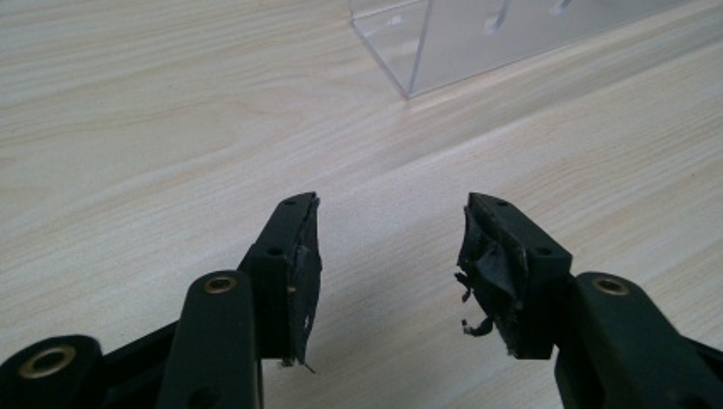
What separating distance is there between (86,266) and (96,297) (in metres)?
0.014

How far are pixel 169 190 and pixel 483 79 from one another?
172 mm

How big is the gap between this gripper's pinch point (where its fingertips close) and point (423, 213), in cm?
5.7

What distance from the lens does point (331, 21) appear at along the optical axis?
0.221 metres

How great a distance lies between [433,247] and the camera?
0.160 meters

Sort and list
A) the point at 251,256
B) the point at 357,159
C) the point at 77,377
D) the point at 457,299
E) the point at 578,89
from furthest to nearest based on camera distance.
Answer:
the point at 578,89 → the point at 357,159 → the point at 457,299 → the point at 251,256 → the point at 77,377

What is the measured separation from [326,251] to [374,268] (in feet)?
0.070

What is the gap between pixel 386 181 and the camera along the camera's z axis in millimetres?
173

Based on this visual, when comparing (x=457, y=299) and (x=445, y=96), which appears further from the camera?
(x=445, y=96)

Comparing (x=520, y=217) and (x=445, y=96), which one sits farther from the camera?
(x=445, y=96)

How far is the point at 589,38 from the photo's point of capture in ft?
0.749

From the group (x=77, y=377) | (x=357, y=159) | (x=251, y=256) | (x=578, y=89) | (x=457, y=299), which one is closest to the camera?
(x=77, y=377)

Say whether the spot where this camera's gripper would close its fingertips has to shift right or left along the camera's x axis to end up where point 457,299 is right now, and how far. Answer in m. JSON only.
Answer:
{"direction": "right", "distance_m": 0.029}

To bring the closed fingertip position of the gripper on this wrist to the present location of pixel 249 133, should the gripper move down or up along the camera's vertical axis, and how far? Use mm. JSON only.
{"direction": "up", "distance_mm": 41}

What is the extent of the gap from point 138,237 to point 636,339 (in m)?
0.166

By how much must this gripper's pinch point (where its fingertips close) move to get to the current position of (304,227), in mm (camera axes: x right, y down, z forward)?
(-24, -1, -23)

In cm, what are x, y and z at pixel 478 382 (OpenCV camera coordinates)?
(4.4, 6.7, 13.7)

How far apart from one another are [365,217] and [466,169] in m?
0.056

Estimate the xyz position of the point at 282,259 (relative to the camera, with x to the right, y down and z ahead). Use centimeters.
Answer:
(-1.5, 1.1, 7.4)

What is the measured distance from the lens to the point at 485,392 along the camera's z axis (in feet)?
0.445

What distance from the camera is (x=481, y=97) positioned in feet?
0.655

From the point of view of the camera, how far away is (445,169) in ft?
0.583

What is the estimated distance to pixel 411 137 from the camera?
0.609ft

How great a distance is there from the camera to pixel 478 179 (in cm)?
17.6

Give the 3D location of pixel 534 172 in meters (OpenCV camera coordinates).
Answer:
(0.085, -0.015, 0.180)

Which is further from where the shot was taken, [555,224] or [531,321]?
[555,224]

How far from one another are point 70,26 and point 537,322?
0.271 meters
